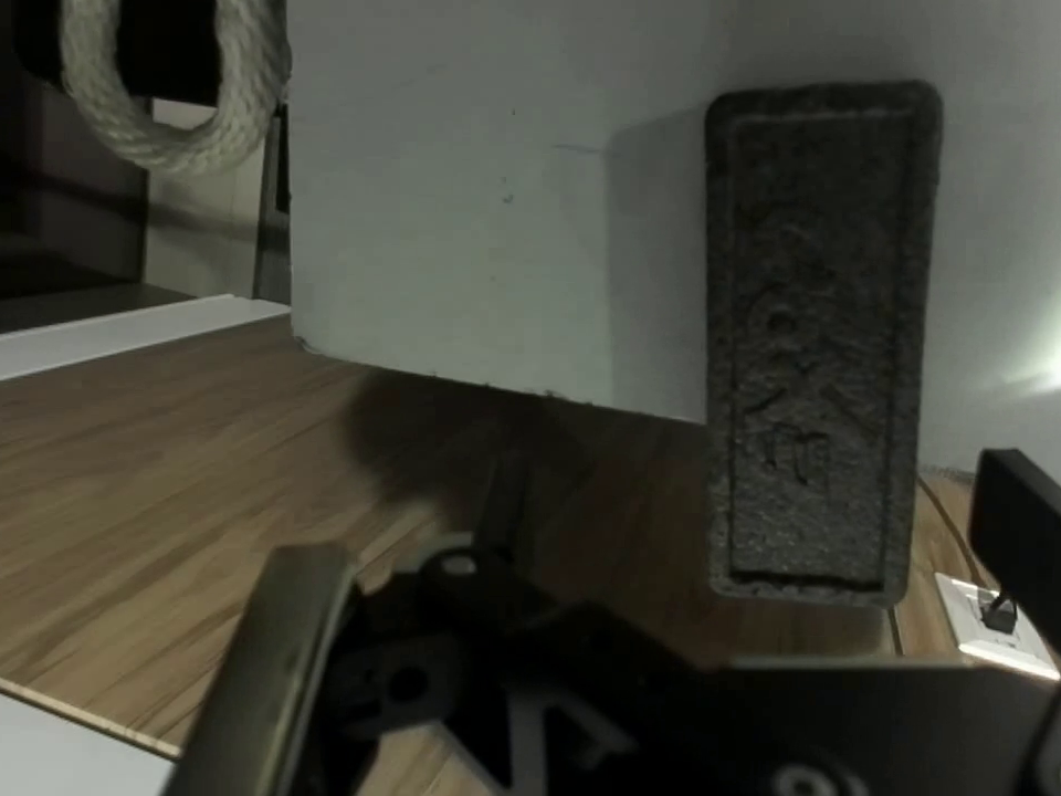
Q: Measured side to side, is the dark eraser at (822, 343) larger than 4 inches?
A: Nope
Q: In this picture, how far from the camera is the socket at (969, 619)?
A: 29.7 inches
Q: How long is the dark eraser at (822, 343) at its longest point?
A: 4.6 inches
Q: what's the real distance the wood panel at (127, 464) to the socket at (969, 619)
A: 30.6 inches
